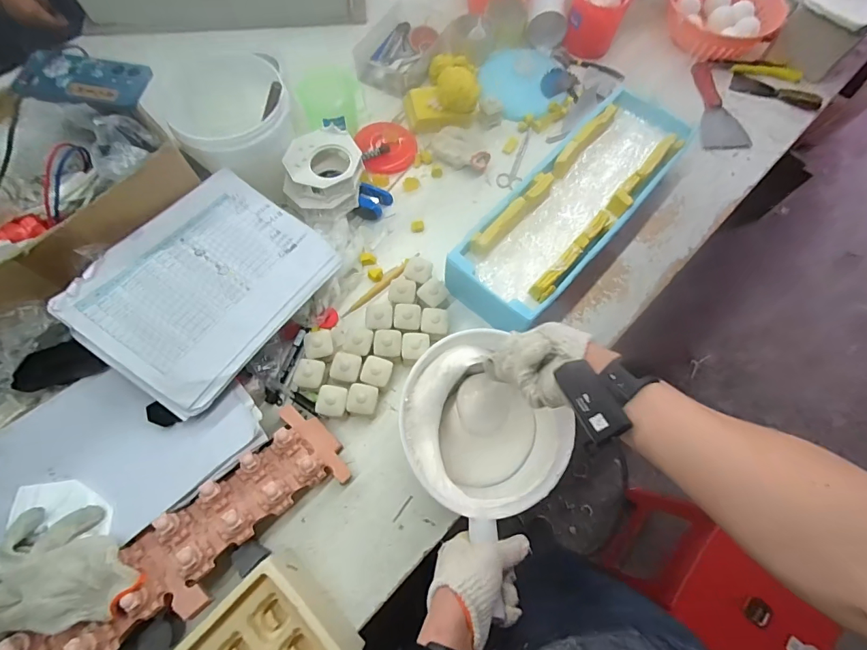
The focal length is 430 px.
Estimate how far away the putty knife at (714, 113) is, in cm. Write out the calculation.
Opposite edges: (695, 62), (743, 149)
Physical span across the view ≈ 20.4 cm
Span in pixels = √((743 - 695)² + (149 - 62)²) = 99 px
Distance from the camera = focal length · physical span / span in pixels = 430 · 20.4 / 99 = 88.6 cm
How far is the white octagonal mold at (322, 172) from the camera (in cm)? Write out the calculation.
Opposite edges: (323, 127), (323, 218)
Physical span across the view ≈ 14.8 cm
Span in pixels = 218 - 127 = 91 px
Distance from the camera = focal length · physical span / span in pixels = 430 · 14.8 / 91 = 69.9 cm
